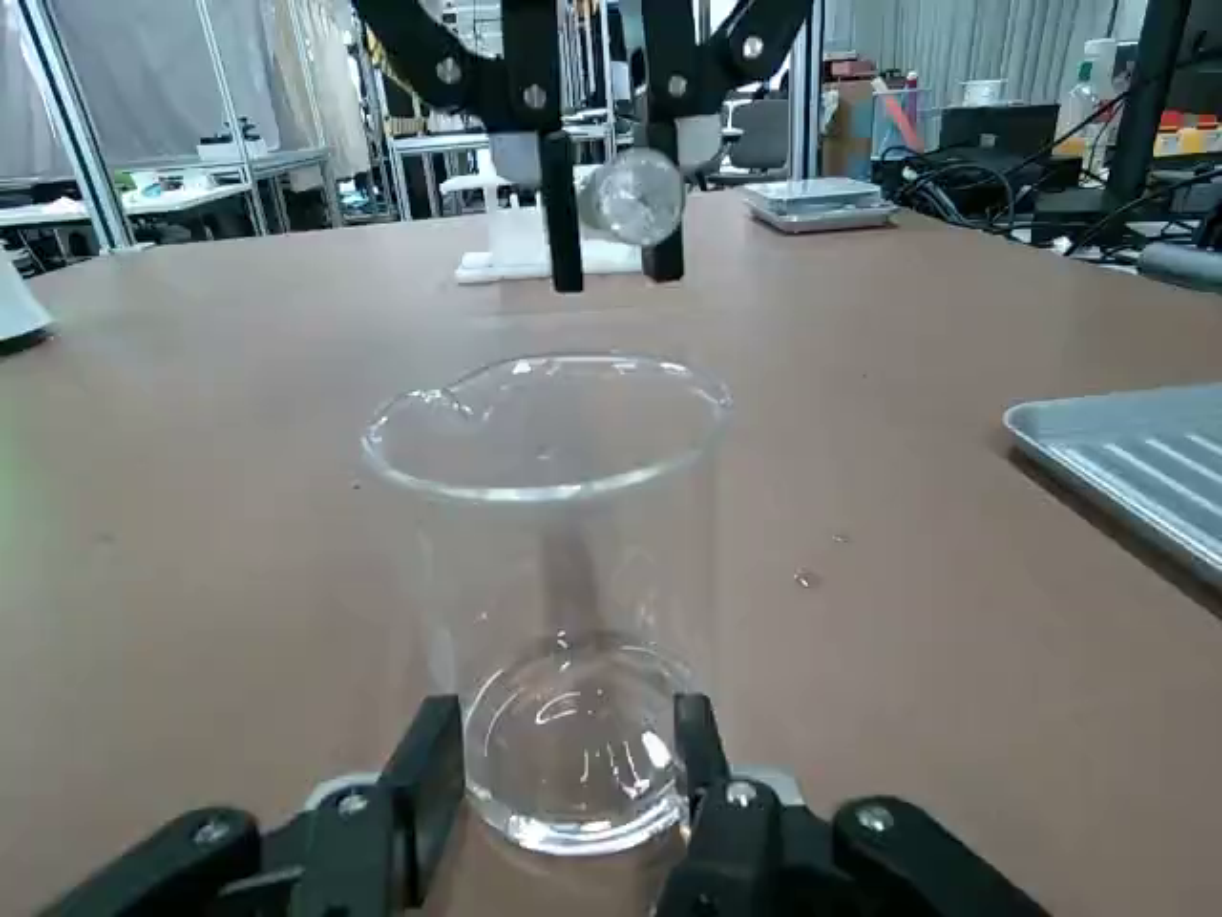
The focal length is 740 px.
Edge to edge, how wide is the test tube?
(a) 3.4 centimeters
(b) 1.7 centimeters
(a)
